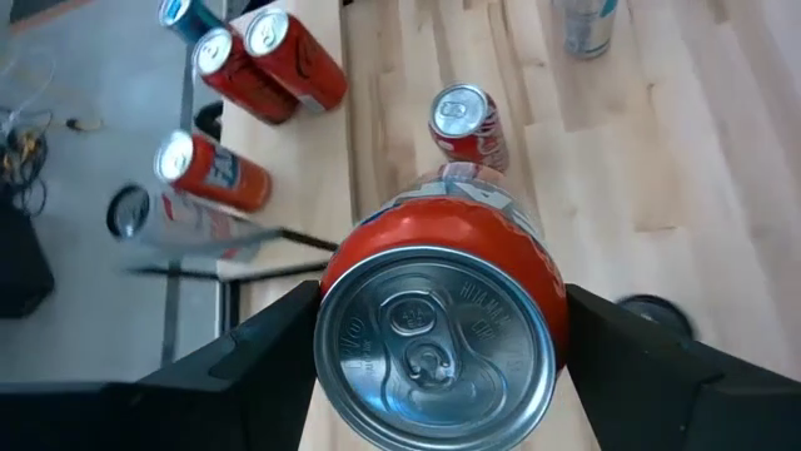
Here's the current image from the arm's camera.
From the camera's view, which side of the orange aluminium beverage can at column 282, row 45 should I push, left or right, to slide it away from the red Zero can at column 466, row 120?
Right.
To pass between the orange aluminium beverage can at column 282, row 45 and the red Zero can at column 466, row 120 without going around either, which side of the orange aluminium beverage can at column 282, row 45 should the fingers skim past, left or right?
Right.
